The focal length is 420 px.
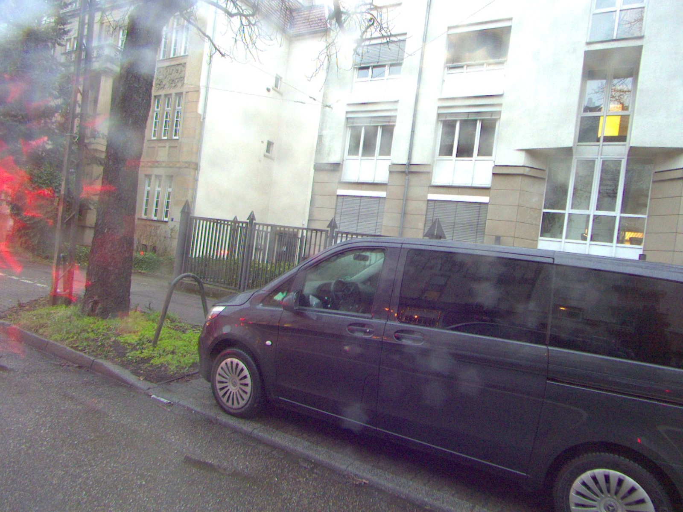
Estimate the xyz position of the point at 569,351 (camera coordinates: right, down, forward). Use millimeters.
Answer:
(1450, 587, 2571)

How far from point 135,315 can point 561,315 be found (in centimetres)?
679

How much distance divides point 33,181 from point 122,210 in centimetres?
1147

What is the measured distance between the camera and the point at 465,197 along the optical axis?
45.9ft

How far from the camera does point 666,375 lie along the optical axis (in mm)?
2300

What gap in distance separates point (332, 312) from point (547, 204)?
11988mm

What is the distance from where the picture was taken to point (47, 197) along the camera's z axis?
15564mm

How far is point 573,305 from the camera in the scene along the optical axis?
269 centimetres

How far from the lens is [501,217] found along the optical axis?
13.3m

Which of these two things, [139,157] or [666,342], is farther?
[139,157]

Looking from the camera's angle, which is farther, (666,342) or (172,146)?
(172,146)

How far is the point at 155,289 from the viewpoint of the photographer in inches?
472

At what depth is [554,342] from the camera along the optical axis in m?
2.70

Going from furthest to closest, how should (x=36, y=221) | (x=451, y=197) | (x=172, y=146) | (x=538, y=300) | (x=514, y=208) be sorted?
(x=172, y=146), (x=36, y=221), (x=451, y=197), (x=514, y=208), (x=538, y=300)

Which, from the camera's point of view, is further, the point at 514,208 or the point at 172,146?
the point at 172,146

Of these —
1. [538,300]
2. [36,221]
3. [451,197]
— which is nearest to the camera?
[538,300]

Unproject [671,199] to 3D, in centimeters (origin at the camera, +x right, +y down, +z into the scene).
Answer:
(915, -151, 1112)

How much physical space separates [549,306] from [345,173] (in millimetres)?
14456

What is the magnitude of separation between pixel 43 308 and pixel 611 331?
8108 millimetres

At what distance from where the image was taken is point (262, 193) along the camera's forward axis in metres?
25.5

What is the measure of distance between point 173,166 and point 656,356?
2243cm

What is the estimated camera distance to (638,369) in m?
2.40

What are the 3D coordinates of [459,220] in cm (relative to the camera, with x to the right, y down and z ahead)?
(403, -116, 1406)
